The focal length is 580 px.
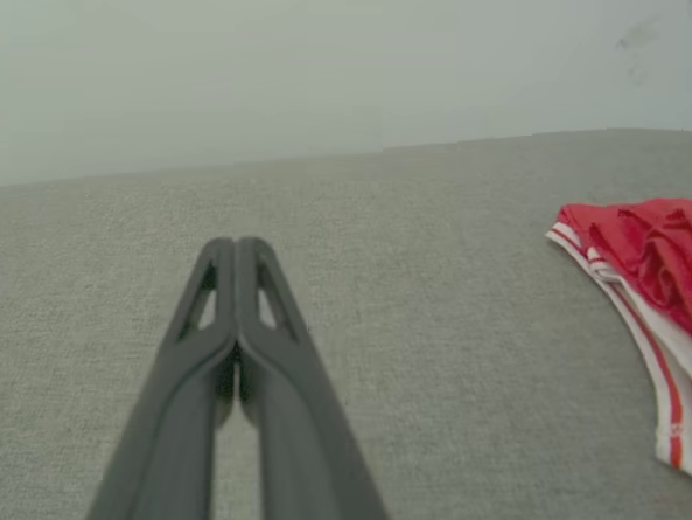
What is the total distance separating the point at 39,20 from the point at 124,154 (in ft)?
0.608

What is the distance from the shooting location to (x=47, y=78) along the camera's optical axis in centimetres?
62.1

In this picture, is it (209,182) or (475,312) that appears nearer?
(475,312)

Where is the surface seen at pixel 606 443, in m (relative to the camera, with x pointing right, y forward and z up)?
(0.097, 0.242, -0.069)

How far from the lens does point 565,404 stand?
25.5 cm

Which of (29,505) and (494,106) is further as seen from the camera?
(494,106)

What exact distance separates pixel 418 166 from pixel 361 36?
25.1 centimetres

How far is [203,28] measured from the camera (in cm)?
60.9

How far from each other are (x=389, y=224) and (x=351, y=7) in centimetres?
34.7

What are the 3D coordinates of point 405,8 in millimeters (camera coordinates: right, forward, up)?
(63, 621, 272)

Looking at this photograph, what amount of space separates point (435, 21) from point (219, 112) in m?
0.261

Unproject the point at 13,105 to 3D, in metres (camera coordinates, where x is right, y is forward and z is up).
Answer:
(-0.410, 0.634, 0.192)

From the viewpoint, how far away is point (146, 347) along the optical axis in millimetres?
278

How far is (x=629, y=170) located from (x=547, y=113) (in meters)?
0.281

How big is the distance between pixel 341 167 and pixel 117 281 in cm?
20.8

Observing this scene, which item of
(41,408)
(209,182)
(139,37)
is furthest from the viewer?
(139,37)

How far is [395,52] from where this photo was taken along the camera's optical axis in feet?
2.114

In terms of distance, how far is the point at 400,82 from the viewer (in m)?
0.664

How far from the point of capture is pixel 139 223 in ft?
1.284

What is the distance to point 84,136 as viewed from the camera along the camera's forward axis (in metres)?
0.664

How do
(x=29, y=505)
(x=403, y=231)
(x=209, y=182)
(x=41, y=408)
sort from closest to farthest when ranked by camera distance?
(x=29, y=505)
(x=41, y=408)
(x=403, y=231)
(x=209, y=182)

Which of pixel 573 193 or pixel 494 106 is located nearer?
pixel 573 193

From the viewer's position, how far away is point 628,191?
1.353 feet
